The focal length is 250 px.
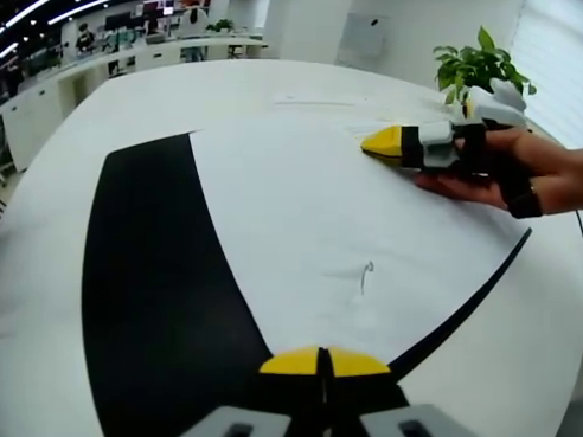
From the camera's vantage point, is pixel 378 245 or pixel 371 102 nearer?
pixel 378 245

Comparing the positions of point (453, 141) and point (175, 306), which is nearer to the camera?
point (175, 306)

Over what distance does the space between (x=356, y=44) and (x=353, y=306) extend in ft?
11.987

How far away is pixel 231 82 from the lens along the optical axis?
504mm

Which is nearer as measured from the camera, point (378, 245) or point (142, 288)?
point (142, 288)

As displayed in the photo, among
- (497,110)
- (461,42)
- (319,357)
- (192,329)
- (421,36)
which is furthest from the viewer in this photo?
(421,36)

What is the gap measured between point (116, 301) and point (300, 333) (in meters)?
0.116

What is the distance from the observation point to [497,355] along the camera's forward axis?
11.3 cm

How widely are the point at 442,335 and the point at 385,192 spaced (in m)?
0.141

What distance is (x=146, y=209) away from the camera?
0.183 m

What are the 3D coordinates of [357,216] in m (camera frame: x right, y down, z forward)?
(0.053, -0.002, 0.196)

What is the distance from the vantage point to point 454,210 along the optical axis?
218 millimetres

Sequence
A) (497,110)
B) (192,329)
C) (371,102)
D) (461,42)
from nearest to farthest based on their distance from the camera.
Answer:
(192,329) → (497,110) → (371,102) → (461,42)

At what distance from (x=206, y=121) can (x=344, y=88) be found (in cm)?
42.6

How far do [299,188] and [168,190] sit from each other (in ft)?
0.382

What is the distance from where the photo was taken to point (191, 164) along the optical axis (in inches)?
9.24

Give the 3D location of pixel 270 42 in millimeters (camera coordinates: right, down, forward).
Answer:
(-306, -2050, 2375)

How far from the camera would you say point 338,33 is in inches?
93.06

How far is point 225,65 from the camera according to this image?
0.693 metres

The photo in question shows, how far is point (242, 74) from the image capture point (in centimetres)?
58.5

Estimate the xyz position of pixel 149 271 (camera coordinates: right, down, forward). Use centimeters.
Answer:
(-9.4, 3.3, 14.3)

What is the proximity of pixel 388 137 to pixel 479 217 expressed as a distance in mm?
133

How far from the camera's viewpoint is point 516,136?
0.147 meters
